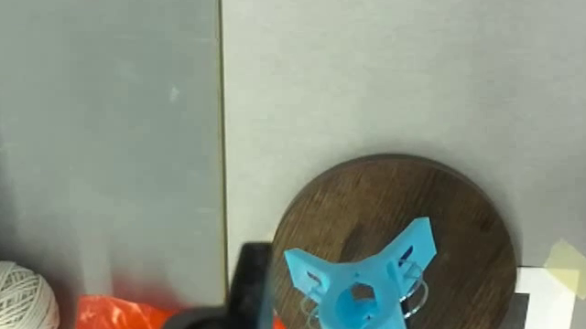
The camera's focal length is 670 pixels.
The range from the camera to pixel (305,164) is 17.6 inches.
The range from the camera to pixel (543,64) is 16.2 inches.
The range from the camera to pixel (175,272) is 18.8 inches.
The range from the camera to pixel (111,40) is 17.0 inches.
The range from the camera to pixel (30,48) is 17.3 inches.
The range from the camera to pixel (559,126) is 16.6 inches.
